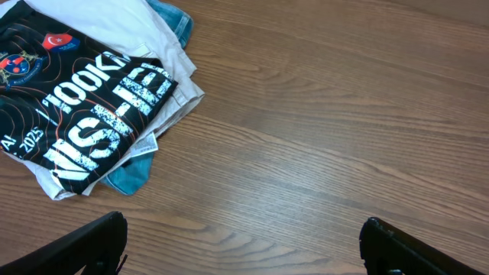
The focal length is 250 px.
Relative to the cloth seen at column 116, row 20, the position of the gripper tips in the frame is lower.
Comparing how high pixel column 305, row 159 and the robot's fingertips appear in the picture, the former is higher.
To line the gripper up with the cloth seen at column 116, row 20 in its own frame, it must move 6.9 cm up.
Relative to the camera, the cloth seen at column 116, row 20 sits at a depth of 34.6 cm.
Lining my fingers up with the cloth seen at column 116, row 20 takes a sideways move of 18.1 cm to the left.
